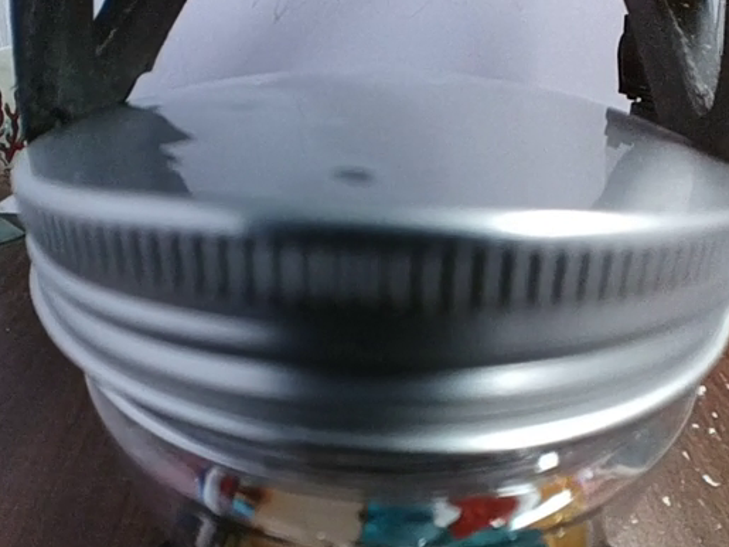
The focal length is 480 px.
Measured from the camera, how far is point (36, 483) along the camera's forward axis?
4.77 inches

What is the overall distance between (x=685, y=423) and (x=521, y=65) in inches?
20.44

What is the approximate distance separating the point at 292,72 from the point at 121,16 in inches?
20.12

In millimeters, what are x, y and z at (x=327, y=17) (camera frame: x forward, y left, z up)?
(504, 44, 299)

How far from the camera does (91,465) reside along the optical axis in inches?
5.15

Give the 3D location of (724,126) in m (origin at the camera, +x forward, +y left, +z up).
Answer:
(0.050, -0.048, 0.021)

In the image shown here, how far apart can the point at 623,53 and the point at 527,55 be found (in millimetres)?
228

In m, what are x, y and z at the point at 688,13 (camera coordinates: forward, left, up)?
(0.062, -0.056, 0.047)

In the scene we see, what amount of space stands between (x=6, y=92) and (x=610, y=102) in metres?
0.672

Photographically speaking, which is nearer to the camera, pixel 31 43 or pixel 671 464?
pixel 31 43

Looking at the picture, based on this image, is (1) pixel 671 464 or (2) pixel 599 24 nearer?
(1) pixel 671 464

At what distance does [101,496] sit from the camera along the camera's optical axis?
0.120 m

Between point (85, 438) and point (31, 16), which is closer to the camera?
point (31, 16)

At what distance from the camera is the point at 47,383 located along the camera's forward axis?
0.164m

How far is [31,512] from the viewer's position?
112mm

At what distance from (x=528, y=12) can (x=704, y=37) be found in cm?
55.0

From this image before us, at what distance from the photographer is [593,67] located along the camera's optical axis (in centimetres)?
54.4

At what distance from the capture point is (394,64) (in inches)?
21.09

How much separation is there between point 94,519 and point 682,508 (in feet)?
0.588

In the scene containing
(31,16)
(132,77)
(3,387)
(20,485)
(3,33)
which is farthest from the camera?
(3,33)

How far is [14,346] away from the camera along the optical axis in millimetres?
184

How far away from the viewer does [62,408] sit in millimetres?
153

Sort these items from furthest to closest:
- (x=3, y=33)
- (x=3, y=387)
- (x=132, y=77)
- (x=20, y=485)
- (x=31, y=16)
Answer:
(x=3, y=33) → (x=3, y=387) → (x=20, y=485) → (x=132, y=77) → (x=31, y=16)
